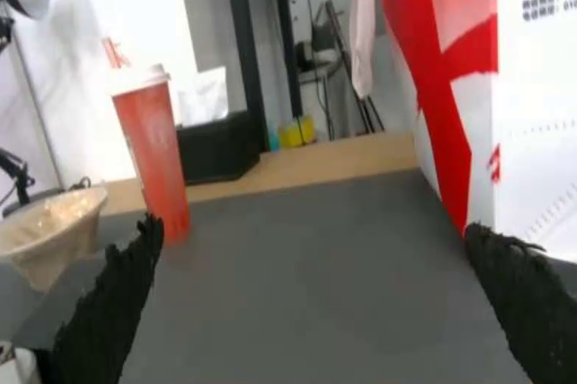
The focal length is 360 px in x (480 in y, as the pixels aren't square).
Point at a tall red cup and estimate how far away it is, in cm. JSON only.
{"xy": [140, 97], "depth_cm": 47.8}
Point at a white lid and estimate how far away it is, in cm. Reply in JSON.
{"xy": [128, 78], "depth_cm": 47.3}
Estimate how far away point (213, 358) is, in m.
0.309
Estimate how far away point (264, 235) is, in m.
0.492
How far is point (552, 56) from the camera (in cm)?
25.3
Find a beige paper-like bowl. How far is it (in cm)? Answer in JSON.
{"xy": [44, 252], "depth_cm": 44.6}
